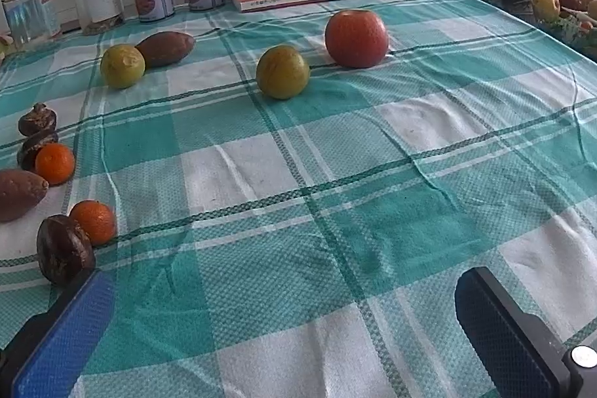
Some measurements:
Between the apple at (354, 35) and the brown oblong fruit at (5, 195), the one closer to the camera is the brown oblong fruit.
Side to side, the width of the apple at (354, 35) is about 66 millimetres.
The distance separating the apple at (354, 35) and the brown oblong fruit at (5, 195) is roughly 348 millimetres.
